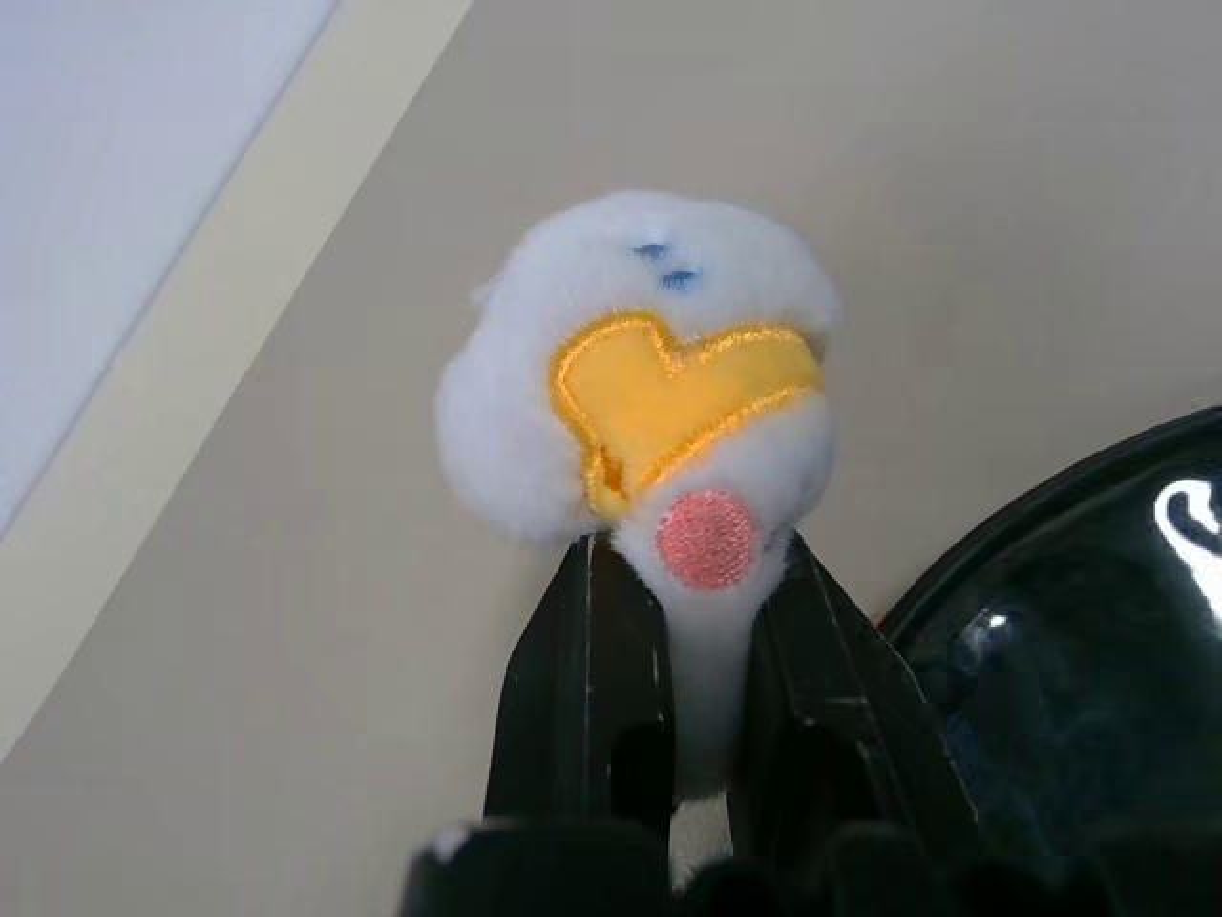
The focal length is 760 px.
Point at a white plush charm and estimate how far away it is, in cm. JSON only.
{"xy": [631, 392], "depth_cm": 7.8}
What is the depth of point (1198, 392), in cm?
11.8
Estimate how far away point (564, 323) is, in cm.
8.2
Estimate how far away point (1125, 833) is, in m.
0.051
